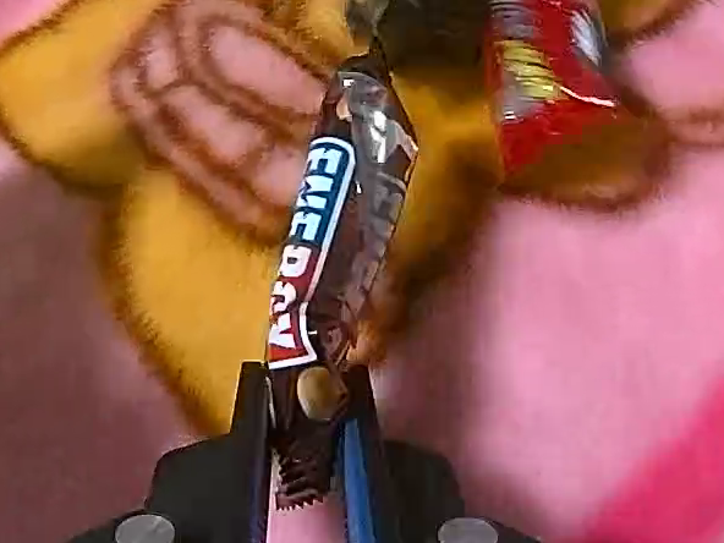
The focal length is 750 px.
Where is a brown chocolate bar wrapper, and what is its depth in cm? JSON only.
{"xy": [358, 165], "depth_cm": 11.6}
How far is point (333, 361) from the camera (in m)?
0.10
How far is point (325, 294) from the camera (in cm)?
10.8
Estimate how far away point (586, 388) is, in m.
0.12
